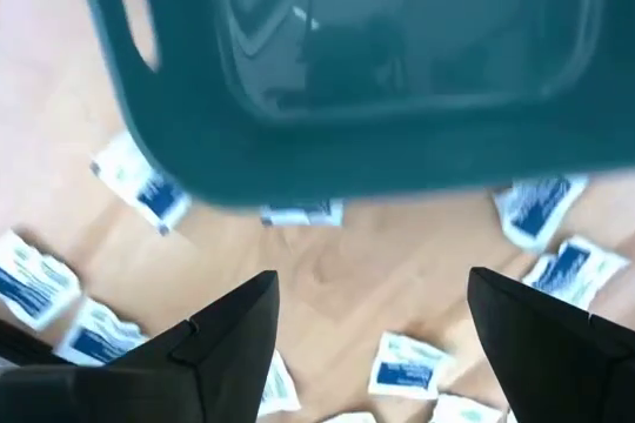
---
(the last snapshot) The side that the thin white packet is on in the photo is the right.
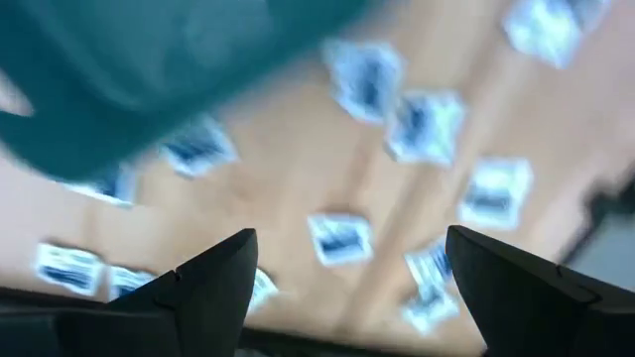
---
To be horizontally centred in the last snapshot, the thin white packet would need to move right.
